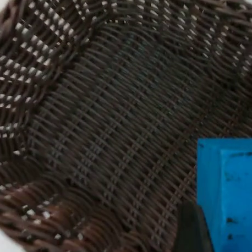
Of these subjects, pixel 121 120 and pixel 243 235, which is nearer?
pixel 243 235

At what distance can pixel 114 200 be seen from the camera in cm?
23.6

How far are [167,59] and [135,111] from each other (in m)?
0.046

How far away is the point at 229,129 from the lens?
0.780 ft

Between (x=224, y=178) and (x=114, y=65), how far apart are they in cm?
18.9

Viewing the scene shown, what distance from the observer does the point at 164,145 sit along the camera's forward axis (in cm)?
24.1

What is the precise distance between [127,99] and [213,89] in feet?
0.208

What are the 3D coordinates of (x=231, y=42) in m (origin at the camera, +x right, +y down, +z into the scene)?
(0.069, -0.055, 0.219)

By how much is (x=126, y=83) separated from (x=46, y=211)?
10.8cm

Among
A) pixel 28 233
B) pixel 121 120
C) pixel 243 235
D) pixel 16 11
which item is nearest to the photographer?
pixel 243 235

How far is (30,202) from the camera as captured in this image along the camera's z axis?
203mm

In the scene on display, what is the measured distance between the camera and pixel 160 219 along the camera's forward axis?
23.0 centimetres

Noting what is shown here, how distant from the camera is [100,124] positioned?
0.248 metres

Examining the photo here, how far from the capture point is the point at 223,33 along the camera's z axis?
0.219m

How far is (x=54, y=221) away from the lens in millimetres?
199

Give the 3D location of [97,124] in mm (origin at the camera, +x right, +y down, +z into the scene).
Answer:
(-21, -1, 249)

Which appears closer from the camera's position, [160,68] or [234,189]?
[234,189]

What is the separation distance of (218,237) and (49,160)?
0.183m

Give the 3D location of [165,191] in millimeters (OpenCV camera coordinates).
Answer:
(28, 46, 234)

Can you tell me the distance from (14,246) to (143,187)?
104mm

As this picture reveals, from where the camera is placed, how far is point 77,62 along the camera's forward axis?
0.853 feet

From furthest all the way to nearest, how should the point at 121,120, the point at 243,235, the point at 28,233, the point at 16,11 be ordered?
the point at 121,120, the point at 16,11, the point at 28,233, the point at 243,235
